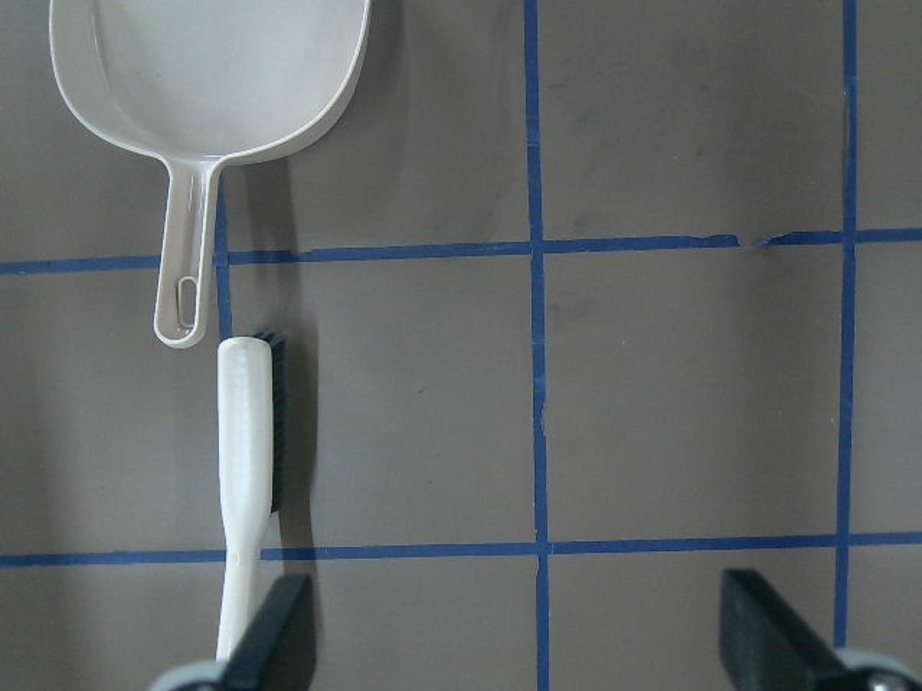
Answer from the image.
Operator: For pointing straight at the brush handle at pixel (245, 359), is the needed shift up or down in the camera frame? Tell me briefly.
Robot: Up in the wrist-cam view.
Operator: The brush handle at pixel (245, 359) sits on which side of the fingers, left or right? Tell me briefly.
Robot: Should be left.
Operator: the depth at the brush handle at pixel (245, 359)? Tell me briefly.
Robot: 18 in from the camera.
